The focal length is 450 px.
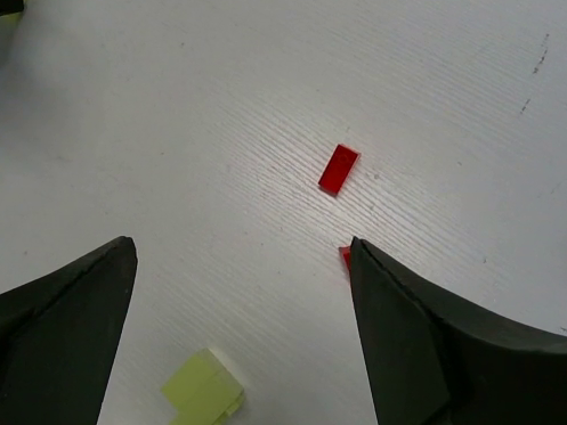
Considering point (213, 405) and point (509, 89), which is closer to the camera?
point (213, 405)

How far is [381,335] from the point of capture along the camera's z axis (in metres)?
0.115

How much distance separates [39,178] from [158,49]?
143 mm

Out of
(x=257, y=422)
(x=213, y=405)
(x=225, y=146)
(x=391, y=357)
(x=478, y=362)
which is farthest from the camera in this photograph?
(x=225, y=146)

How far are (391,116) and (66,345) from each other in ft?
0.933

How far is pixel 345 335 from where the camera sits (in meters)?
0.307

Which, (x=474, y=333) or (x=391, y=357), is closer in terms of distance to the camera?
(x=474, y=333)

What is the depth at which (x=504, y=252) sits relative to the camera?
30.7cm

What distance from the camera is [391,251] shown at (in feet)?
1.029

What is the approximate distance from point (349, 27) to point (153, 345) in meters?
0.281

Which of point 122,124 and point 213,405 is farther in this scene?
point 122,124

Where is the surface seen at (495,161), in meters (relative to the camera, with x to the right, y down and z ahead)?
(0.148, -0.036, 0.318)

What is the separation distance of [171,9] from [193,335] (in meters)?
0.263

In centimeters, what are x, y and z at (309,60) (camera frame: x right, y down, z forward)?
(2.0, -11.8, 34.4)

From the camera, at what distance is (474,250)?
1.013ft

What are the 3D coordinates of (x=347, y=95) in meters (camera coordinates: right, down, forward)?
(0.048, -0.088, 0.336)

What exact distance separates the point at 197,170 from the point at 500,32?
248 mm

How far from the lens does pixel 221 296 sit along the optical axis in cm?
31.9

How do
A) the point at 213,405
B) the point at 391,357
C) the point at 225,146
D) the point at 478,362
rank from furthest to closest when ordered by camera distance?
the point at 225,146 > the point at 213,405 > the point at 391,357 > the point at 478,362

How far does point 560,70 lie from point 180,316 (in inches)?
12.78

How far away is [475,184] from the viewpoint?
0.316 m

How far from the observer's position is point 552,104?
321mm

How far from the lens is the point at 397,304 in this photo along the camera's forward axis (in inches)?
4.00
